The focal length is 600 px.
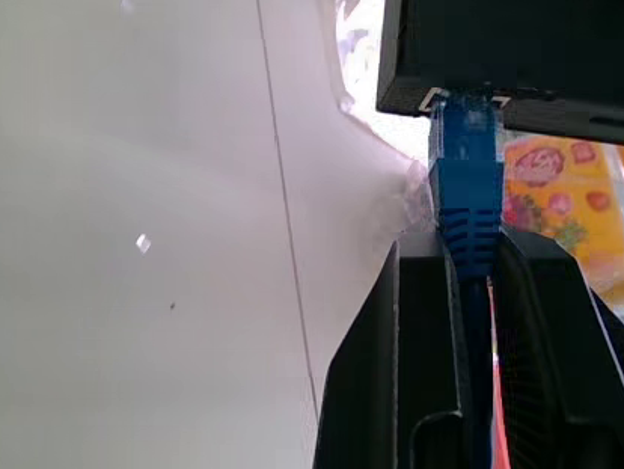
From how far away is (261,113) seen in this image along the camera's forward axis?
0.316 meters

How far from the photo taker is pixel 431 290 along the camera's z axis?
0.074 meters

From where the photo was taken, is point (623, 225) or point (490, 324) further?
point (623, 225)

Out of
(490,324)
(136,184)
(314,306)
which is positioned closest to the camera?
(490,324)

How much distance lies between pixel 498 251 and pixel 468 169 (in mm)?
14

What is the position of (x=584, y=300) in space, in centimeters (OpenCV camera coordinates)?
(3.3, 0.8, 6.9)

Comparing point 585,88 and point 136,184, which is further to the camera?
point 136,184

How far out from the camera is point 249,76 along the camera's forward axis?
316 millimetres

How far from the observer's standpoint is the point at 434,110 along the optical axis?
0.100 meters

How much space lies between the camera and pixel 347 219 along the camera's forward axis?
37.7 centimetres

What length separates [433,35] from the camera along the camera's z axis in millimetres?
91

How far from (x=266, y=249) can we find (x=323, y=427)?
220 mm

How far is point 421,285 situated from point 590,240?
0.302 metres

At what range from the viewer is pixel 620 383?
6.1cm

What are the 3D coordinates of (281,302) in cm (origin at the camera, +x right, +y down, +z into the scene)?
(-1.4, 3.1, 28.0)

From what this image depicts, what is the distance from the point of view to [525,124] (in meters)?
0.105

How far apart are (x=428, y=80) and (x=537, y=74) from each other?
18 millimetres

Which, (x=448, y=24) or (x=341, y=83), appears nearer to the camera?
(x=448, y=24)

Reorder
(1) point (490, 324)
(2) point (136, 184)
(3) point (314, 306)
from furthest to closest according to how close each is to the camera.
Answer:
1. (3) point (314, 306)
2. (2) point (136, 184)
3. (1) point (490, 324)

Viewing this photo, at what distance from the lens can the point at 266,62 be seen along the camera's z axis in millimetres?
339

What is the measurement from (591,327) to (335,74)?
0.377 meters

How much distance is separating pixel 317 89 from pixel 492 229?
1.046 feet

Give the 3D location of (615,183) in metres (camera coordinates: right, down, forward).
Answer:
(0.181, -0.030, 0.337)
